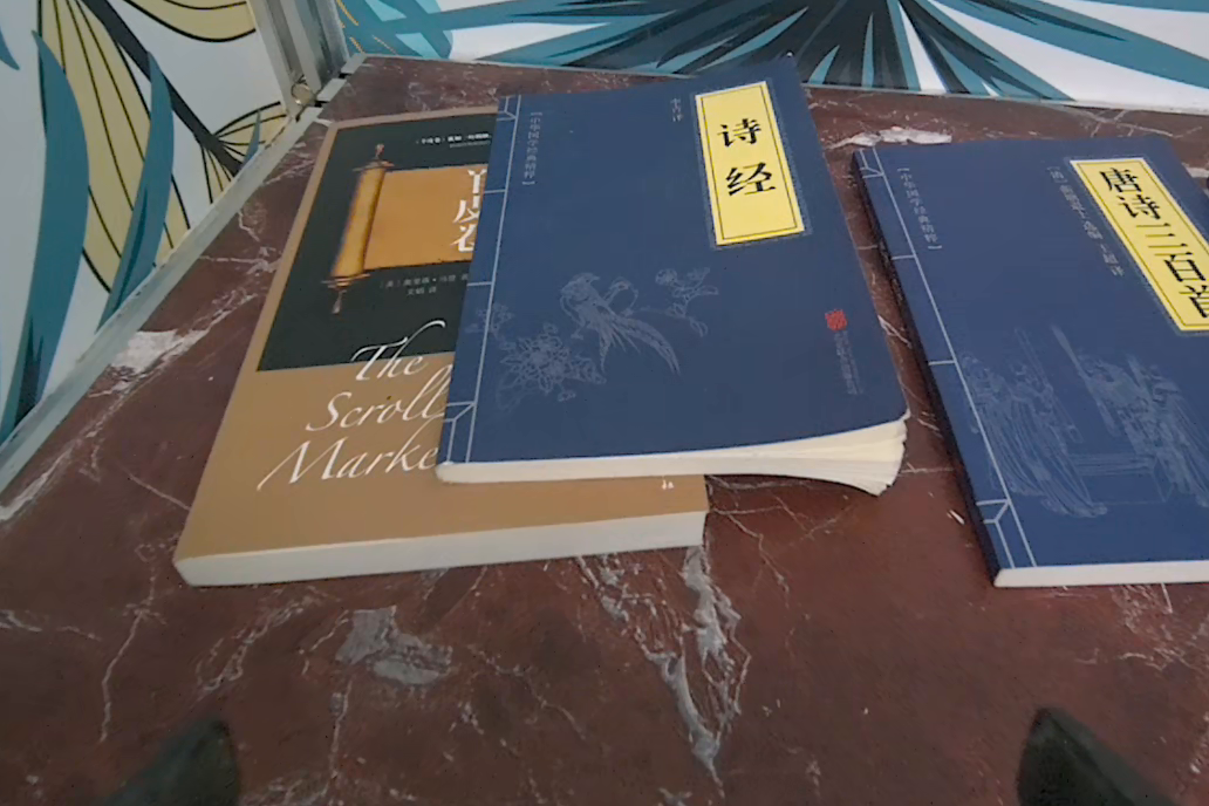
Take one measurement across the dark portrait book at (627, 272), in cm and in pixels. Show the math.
True size ~ 13.1 cm
Edges: (472, 269), (865, 279)
Apparent size = sqrt((865 - 472)**2 + (279 - 269)**2) = 393 px
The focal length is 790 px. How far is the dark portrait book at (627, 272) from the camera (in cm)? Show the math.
Distance = focal length * true size / apparent size = 790 * 13.1 / 393 = 26.3 cm
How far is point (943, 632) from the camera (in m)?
0.206
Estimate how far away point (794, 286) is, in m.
0.253
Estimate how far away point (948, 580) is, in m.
0.216
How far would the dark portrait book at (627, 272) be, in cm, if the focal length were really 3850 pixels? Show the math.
Distance = focal length * true size / apparent size = 3850 * 13.1 / 393 = 128.3 cm
